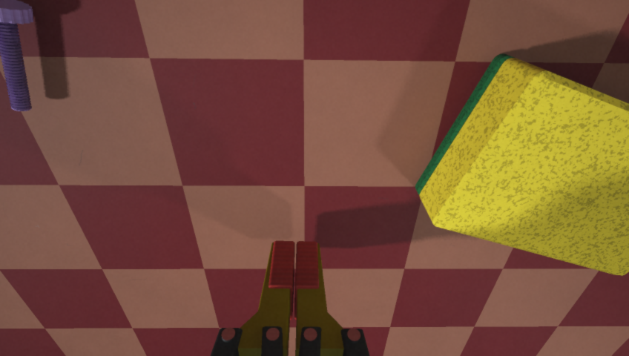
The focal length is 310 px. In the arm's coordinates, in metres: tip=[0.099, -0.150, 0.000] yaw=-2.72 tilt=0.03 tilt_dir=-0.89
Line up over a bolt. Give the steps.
Bolt: pixel (13, 52)
Where the gripper would land: (296, 236)
Offset right in the image ≈ -0.096 m
Offset up in the image ≈ 0.090 m
Image right, in the arm's axes = (cos(yaw), sin(yaw)) = (cos(-2.72), sin(-2.72)) = (-0.912, -0.409)
Image up, in the arm's axes = (-sin(yaw), cos(yaw)) = (0.409, -0.912)
Move = offset right * image right + offset up * image up = -0.096 * (-0.912, -0.409) + 0.090 * (0.409, -0.912) = (0.124, -0.043) m
Goal = tip + move = (0.099, -0.150) + (0.124, -0.043) = (0.223, -0.193) m
Length of the move = sqrt(0.124^2 + (-0.043)^2) = 0.131 m
Already lined up (within 0.02 m)? 0.131 >= 0.02, so no
